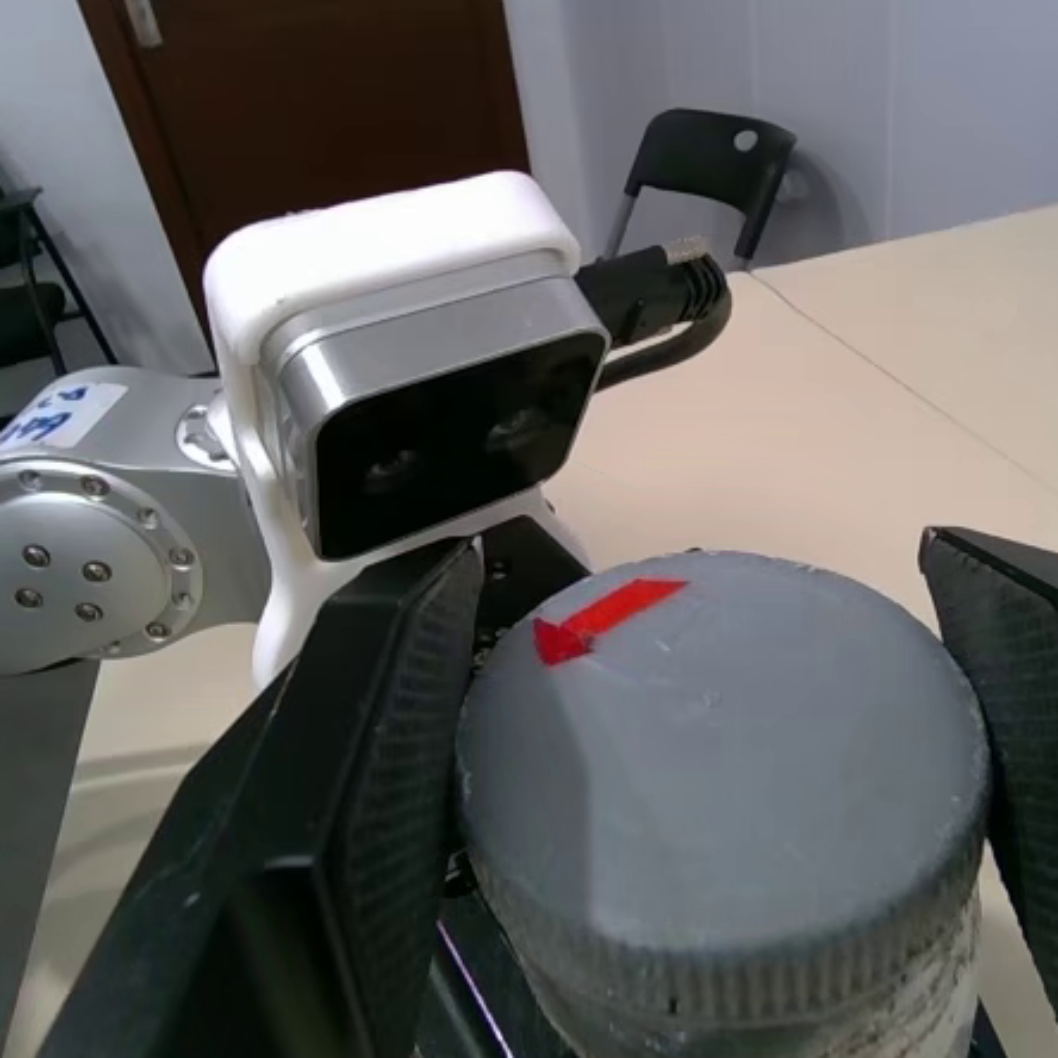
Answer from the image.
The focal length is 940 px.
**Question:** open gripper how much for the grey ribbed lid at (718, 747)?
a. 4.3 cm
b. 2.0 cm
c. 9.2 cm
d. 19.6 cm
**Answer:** a

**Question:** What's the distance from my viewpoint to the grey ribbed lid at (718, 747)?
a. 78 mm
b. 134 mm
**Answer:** a

